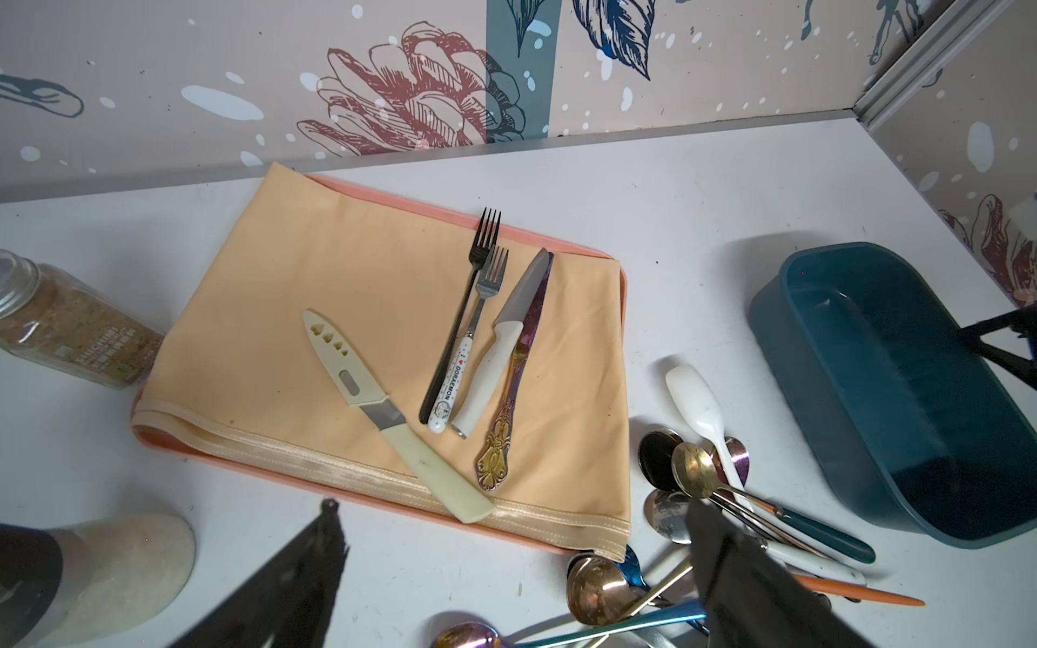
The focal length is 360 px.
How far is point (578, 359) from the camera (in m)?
0.343
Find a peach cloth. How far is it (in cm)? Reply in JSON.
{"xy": [365, 262], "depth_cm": 36.3}
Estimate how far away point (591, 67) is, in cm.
45.7
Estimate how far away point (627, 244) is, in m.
0.419
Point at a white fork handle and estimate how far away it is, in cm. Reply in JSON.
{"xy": [448, 392], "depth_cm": 31.0}
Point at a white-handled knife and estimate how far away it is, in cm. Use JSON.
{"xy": [466, 503], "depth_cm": 27.6}
